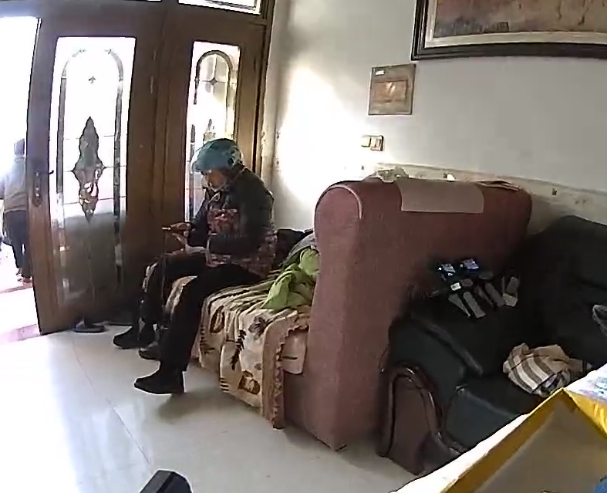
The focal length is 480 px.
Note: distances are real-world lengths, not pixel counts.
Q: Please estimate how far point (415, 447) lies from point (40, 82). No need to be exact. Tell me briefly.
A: About 9 ft.
